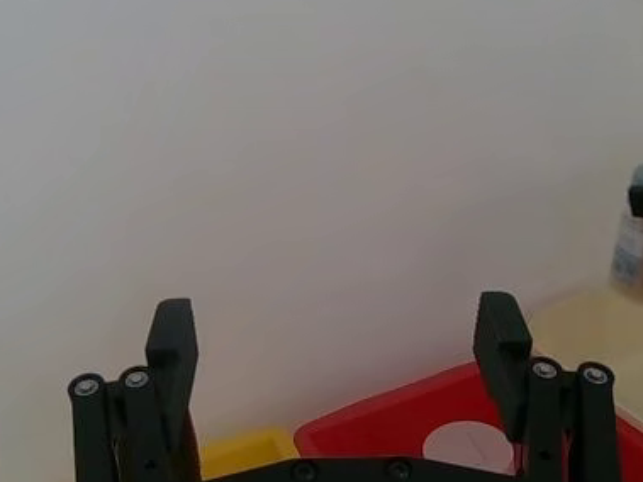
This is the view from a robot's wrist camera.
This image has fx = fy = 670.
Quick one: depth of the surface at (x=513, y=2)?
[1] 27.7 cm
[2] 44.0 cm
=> [2]
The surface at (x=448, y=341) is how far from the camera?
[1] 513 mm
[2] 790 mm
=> [1]
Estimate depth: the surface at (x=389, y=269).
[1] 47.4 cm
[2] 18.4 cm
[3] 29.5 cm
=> [1]
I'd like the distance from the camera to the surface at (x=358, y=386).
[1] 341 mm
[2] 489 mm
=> [2]
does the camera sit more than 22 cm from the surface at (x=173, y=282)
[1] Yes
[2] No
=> [1]
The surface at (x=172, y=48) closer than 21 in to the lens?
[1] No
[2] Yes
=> [2]
